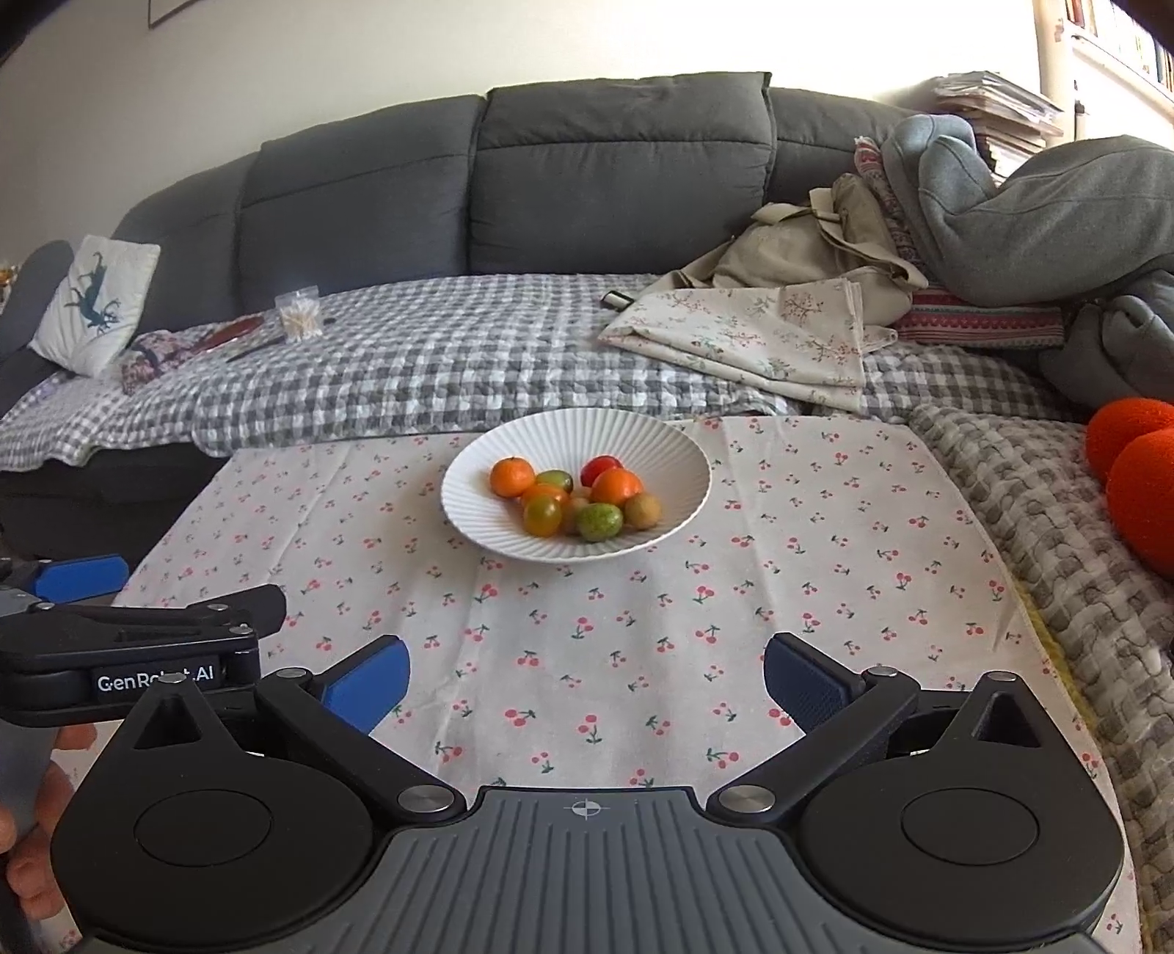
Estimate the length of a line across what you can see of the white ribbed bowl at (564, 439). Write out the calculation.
Physical size ≈ 21.1 cm
Edges: (441, 497), (710, 473)
Apparent size = √((710 - 441)² + (497 - 473)²) = 270 px
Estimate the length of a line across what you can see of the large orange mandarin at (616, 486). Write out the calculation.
Physical size ≈ 3.6 cm
Edges: (593, 482), (641, 491)
Apparent size = √((641 - 593)² + (491 - 482)²) = 49 px
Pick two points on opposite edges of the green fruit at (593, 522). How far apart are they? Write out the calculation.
Physical size ≈ 3.1 cm
Edges: (577, 522), (622, 522)
Apparent size = 622 - 577 = 45 px
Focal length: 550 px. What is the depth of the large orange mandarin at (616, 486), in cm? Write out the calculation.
Distance = focal length × physical size / apparent size = 550 × 3.6 / 49 = 40.4 cm
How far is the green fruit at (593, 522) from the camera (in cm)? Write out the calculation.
Distance = focal length × physical size / apparent size = 550 × 3.1 / 45 = 37.9 cm
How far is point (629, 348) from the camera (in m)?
0.59
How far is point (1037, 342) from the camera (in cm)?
50.0
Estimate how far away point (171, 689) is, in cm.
6.9
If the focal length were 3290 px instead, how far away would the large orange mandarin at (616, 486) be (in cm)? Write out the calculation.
Distance = focal length × physical size / apparent size = 3290 × 3.6 / 49 = 241.7 cm
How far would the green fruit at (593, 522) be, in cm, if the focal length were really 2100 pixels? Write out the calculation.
Distance = focal length × physical size / apparent size = 2100 × 3.1 / 45 = 144.7 cm
